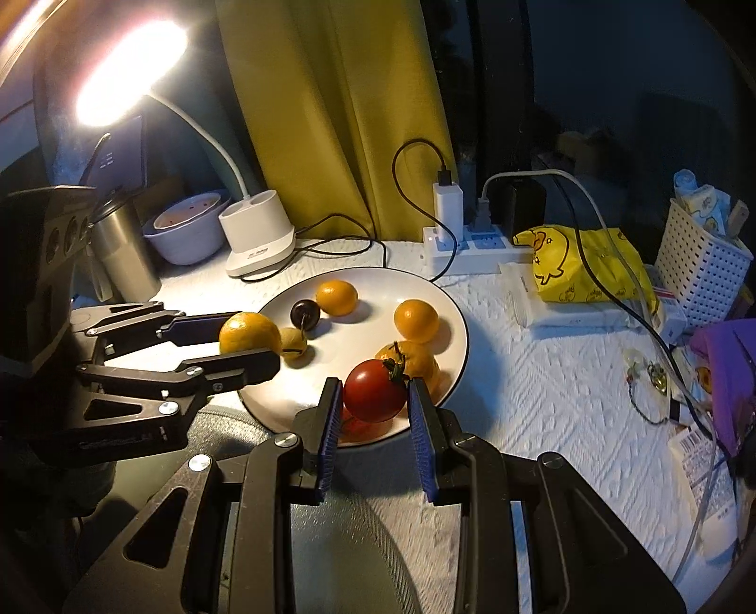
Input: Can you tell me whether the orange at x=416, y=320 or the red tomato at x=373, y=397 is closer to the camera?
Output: red tomato
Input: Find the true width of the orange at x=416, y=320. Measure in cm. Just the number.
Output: 3.6
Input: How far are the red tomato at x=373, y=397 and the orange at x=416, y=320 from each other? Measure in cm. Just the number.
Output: 10.9
